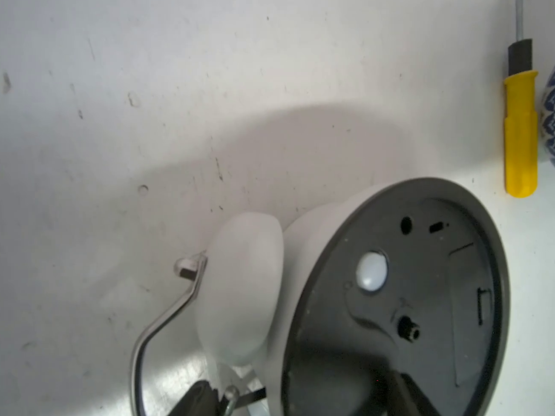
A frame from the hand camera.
Query: Which has more distance from the camera: the spot at pixel (x=435, y=26) or the spot at pixel (x=88, y=3)?
Result: The spot at pixel (x=435, y=26)
Query: Compute the depth of the spot at pixel (x=115, y=151) in camera coordinates. Measure in cm.
Result: 10.2 centimetres
Query: Range to the spot at pixel (x=112, y=231)? Measure in cm.
Result: 10.2 centimetres
Query: Length of the straight line joining the spot at pixel (x=115, y=151) and the spot at pixel (x=493, y=322)? Measure in cm.
Result: 17.2 centimetres
Query: Using depth, how far is the spot at pixel (x=435, y=26) from the spot at pixel (x=293, y=279)? Measure in cm.
Result: 18.1 centimetres
